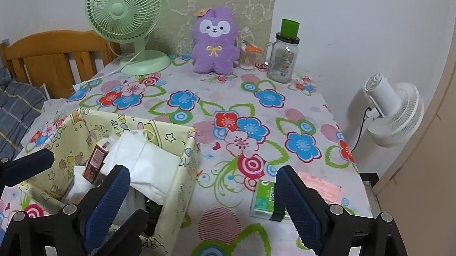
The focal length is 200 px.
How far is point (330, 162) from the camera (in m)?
0.33
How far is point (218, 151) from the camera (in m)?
0.35
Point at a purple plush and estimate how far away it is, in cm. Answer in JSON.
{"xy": [214, 33], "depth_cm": 55.2}
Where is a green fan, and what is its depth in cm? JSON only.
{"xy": [123, 5], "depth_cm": 40.9}
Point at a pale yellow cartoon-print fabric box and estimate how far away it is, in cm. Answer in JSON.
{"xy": [73, 143], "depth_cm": 26.1}
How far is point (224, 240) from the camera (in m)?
0.22
